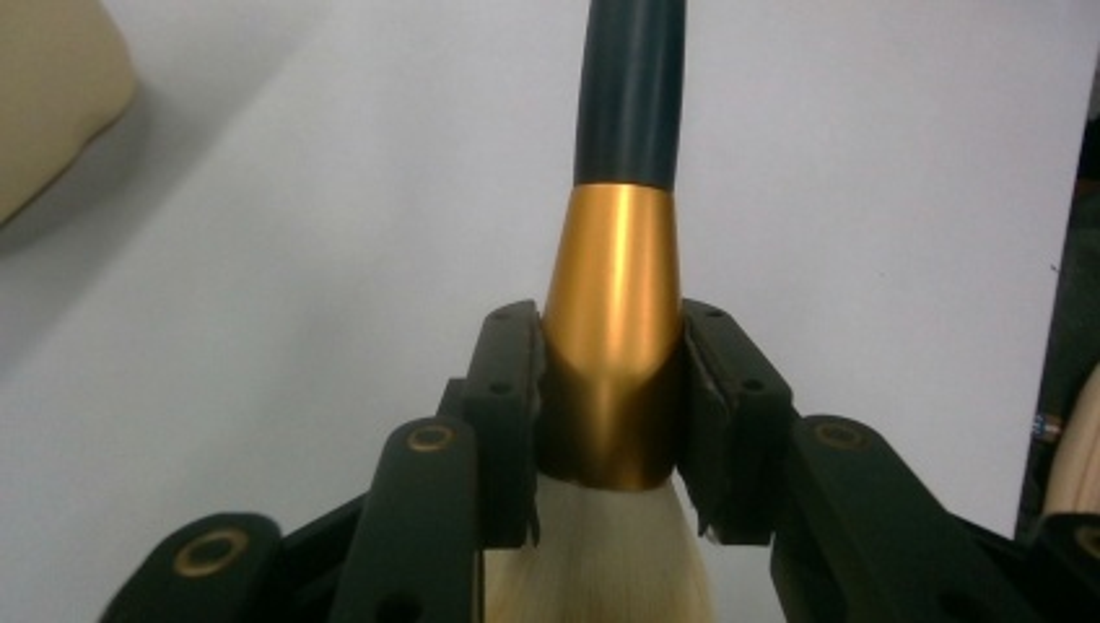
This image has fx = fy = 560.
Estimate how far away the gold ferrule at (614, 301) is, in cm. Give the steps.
True size ≈ 3.9 cm
Edges: (605, 486), (620, 185)
Size in pixels = √((620 - 605)² + (486 - 185)²) = 301 px
Distance from the camera = focal length · true size / size in pixels = 560 · 3.9 / 301 = 7.3 cm
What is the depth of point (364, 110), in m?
0.181
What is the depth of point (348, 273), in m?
0.162
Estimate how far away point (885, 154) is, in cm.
21.9
